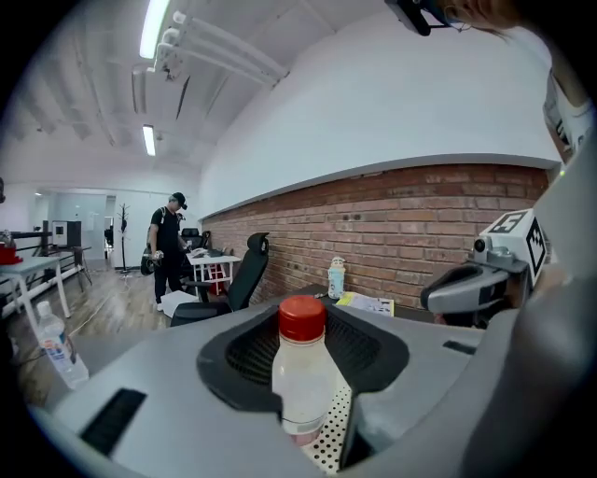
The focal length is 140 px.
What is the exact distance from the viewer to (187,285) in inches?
39.75

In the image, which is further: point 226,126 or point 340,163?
point 226,126

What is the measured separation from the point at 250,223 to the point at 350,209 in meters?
1.163

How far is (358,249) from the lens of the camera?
748 mm

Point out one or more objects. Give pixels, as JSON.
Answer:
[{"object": "bottle", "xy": [301, 379]}]

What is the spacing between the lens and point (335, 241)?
2.778 ft

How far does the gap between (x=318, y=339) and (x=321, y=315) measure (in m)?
0.019

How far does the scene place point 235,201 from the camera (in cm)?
156.1

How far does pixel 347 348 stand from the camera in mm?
67

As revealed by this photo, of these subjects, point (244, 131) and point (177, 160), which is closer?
point (244, 131)

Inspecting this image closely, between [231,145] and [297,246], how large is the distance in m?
1.966

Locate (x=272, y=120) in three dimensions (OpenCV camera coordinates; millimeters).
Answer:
(-252, -1109, 1108)

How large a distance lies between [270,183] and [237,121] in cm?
178.7

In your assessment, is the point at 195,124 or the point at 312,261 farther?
the point at 195,124

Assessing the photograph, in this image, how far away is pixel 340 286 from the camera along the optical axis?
0.698 meters

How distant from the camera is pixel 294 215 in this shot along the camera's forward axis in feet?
3.565

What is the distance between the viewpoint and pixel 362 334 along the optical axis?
0.196 feet

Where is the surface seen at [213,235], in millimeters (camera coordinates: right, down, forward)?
(-1828, -34, 2727)
